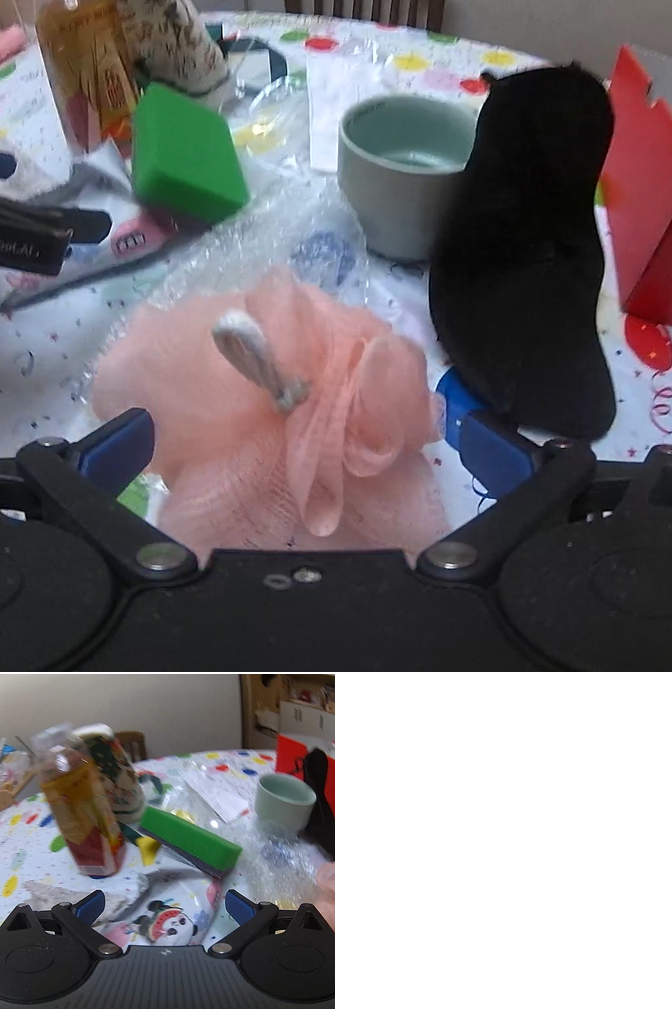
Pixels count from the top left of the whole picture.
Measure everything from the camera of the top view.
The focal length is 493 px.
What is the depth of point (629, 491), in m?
0.072
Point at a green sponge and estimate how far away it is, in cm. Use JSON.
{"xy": [183, 155], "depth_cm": 27.8}
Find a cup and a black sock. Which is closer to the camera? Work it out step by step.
Cup: pixel (399, 172), depth ≈ 22.6 cm
Black sock: pixel (525, 260), depth ≈ 25.6 cm
Comparison: 22.6 < 25.6
Closer to the camera: cup
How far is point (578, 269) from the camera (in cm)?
25.0
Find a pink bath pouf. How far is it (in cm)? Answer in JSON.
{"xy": [280, 397], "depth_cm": 12.8}
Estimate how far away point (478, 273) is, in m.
0.252
